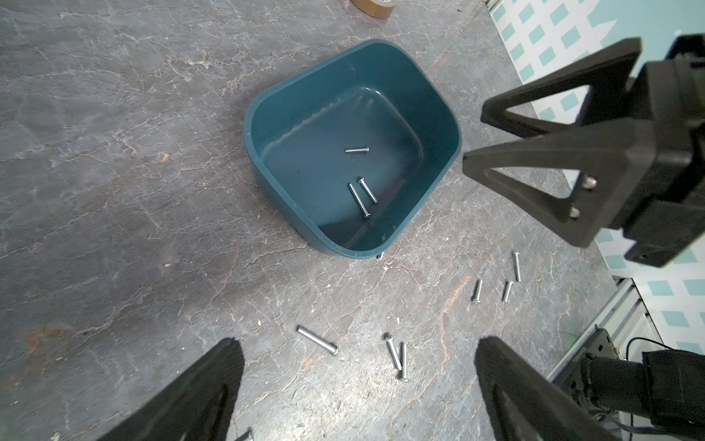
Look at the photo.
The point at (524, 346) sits 34.4 centimetres from the camera.
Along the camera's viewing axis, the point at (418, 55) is 42.8 centimetres out.
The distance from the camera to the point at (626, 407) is 33.5 centimetres.
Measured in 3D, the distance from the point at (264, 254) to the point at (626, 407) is 51.3 centimetres.
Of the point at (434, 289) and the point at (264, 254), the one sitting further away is the point at (434, 289).
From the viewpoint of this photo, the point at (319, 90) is 27.0 centimetres away.
